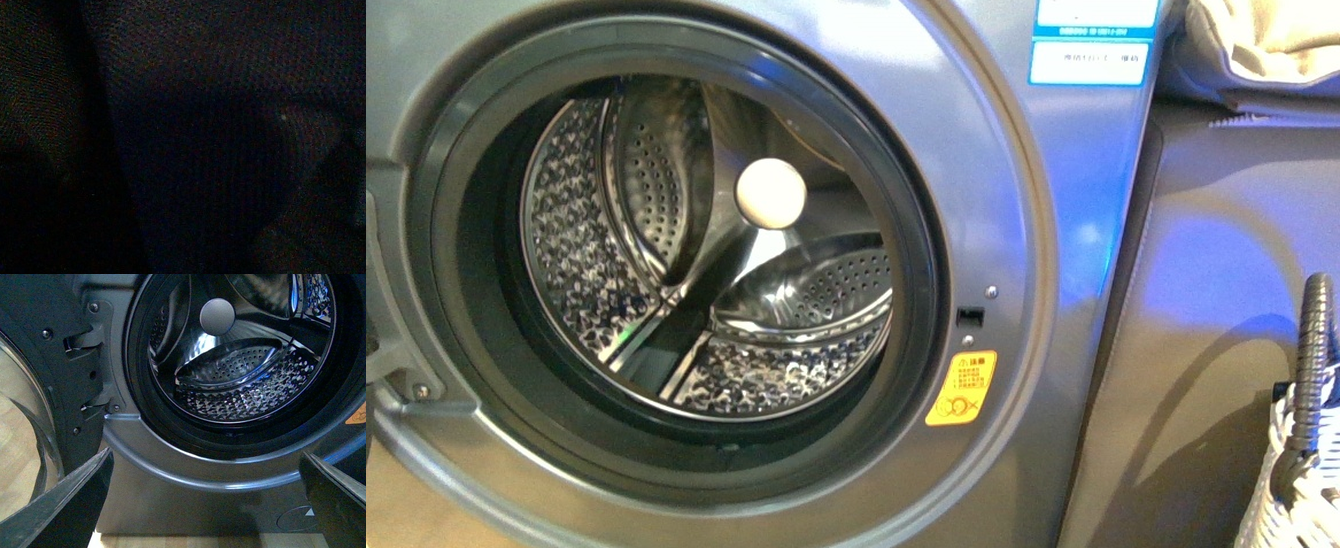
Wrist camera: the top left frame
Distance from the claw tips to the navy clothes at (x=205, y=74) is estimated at 4.8 centimetres.
